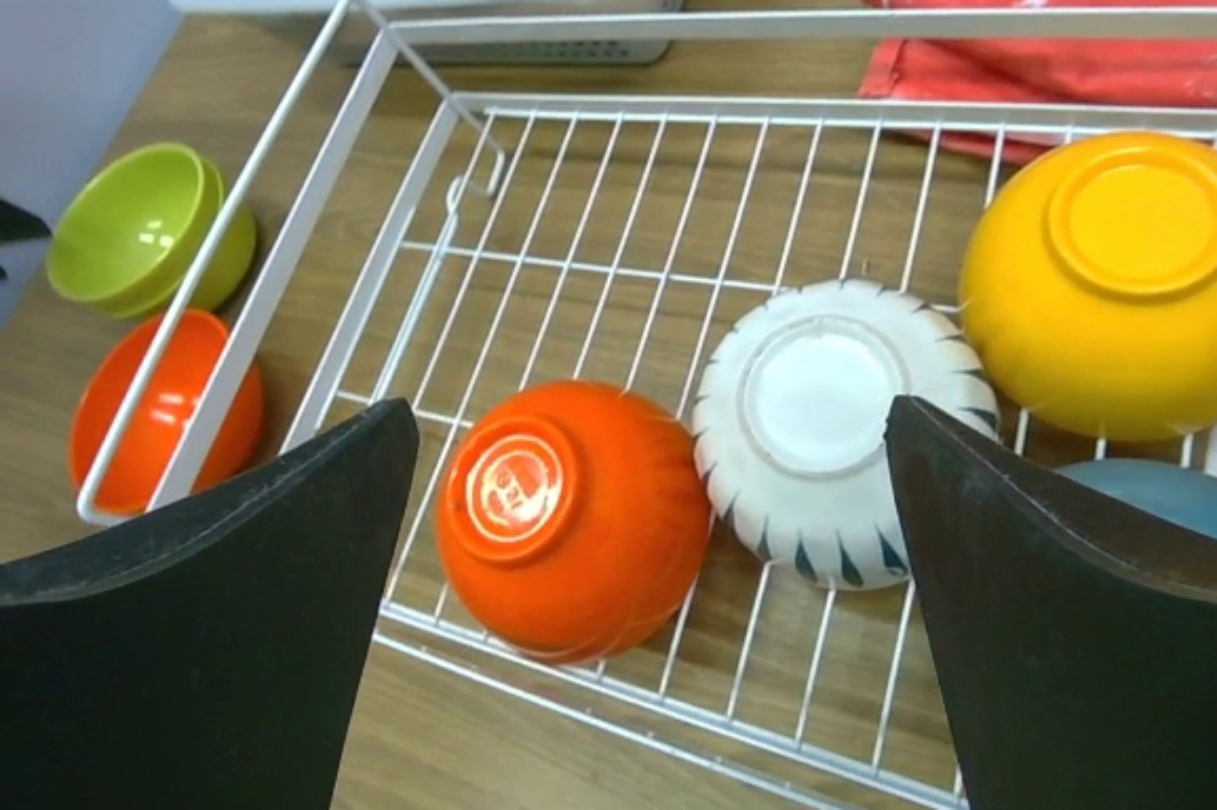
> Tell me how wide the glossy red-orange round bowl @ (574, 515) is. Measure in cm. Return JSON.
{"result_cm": 10.0}
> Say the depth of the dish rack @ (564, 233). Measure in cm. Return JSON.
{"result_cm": 46.1}
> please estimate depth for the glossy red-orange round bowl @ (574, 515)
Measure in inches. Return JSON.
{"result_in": 11.0}
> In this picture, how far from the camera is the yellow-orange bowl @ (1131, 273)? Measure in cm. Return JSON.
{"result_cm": 24.9}
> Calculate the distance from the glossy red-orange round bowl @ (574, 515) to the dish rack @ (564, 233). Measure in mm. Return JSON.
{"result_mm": 215}
